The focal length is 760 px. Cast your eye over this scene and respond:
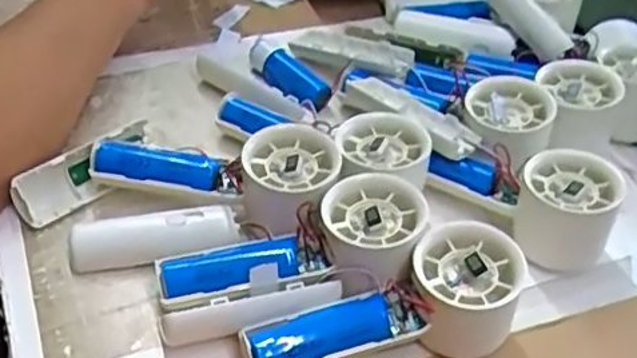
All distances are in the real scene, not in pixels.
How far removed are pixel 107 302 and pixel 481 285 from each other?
20.2 cm

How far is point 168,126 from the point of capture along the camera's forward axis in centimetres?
54.7

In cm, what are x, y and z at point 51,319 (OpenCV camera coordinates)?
(-14.3, 7.5, 40.3)

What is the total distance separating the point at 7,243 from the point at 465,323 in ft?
0.865

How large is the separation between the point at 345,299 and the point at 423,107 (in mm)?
164

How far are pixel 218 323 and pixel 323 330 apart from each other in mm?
55

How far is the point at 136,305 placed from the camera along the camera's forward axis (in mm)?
417

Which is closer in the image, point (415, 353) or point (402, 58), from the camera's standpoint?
point (415, 353)

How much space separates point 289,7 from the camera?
2.145 feet

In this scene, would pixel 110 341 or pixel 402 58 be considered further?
pixel 402 58

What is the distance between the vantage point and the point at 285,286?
406 mm

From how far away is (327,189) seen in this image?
42.8 centimetres

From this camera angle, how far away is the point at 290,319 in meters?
0.399

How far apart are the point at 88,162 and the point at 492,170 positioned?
0.833 ft

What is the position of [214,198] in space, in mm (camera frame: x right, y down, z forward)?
(-62, 12, 453)

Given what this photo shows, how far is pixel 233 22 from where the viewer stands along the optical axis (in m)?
0.630

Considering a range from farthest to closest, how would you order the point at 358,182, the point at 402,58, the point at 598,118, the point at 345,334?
the point at 402,58 → the point at 598,118 → the point at 358,182 → the point at 345,334

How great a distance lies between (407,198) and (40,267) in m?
0.211

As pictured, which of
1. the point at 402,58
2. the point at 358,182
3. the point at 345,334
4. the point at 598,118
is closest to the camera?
the point at 345,334

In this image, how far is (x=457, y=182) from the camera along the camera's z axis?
1.596 feet

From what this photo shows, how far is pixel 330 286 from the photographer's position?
16.13 inches

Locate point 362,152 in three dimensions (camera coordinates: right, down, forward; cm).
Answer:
(2.7, -1.6, 46.6)

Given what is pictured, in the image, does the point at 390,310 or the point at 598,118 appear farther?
the point at 598,118
